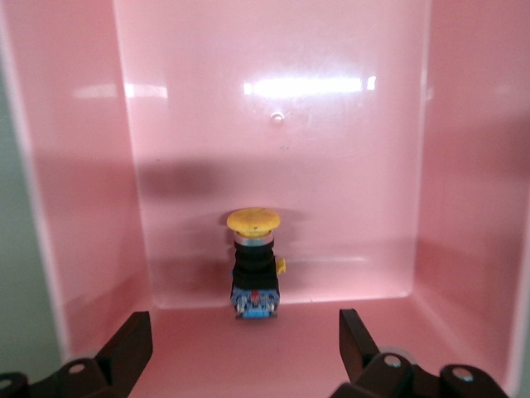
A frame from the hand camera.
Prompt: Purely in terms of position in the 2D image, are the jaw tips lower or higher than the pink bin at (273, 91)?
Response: The jaw tips are lower in the 2D image.

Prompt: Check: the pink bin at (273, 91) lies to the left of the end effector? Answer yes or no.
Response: no

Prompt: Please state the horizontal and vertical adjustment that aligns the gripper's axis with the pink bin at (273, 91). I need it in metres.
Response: You'd move 0.016m to the right and 0.129m up.

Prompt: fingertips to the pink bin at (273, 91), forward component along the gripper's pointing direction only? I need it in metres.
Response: I'd say 0.081m.

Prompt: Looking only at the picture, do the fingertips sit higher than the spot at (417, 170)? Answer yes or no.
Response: No.

